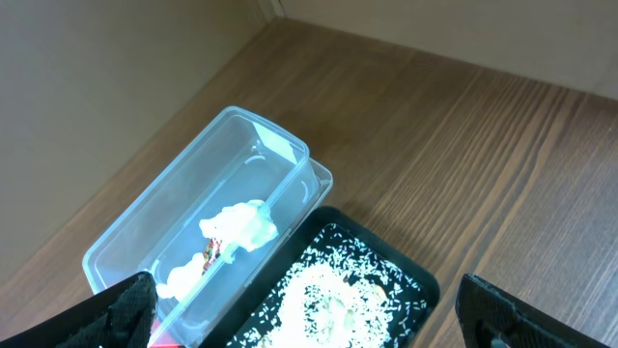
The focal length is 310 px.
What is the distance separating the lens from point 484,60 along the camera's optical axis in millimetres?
509

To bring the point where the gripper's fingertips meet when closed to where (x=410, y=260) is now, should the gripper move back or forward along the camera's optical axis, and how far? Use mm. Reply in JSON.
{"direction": "forward", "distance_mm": 282}

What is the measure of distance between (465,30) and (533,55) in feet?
0.338

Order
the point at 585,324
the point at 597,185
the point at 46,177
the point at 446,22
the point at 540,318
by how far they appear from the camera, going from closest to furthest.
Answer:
the point at 540,318
the point at 585,324
the point at 597,185
the point at 446,22
the point at 46,177

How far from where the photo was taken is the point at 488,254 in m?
0.373

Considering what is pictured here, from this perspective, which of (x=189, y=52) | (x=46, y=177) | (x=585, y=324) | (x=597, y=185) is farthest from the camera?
(x=189, y=52)

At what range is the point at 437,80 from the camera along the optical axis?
52.9 cm

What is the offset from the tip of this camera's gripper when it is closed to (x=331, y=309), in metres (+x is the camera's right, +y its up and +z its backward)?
(0.032, -0.136, -0.296)

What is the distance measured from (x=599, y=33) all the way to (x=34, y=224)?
93.9 centimetres

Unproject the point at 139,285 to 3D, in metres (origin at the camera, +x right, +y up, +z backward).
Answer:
(-0.046, -0.031, -0.086)

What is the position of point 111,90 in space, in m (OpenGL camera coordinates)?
(-0.365, 0.155, -0.583)

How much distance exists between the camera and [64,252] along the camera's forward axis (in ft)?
1.913

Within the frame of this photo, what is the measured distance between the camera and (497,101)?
476 millimetres

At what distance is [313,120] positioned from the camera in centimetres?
56.5

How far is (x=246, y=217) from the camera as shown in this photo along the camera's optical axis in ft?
1.487

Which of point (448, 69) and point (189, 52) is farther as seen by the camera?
point (189, 52)

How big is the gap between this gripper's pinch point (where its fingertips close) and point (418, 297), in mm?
327

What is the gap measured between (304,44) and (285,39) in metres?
0.060

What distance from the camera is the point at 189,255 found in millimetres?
493

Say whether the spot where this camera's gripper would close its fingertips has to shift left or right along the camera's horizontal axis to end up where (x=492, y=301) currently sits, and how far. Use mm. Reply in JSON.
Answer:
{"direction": "right", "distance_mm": 47}

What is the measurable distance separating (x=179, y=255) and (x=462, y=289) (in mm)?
486

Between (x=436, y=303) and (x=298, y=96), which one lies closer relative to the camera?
(x=436, y=303)

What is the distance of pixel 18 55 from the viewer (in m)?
0.470

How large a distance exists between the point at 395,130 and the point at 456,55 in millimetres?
181

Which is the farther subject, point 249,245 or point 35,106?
point 35,106

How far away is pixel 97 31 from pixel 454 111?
0.605 meters

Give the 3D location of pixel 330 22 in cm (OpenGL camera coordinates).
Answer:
(5.4, 32.7, -68.0)
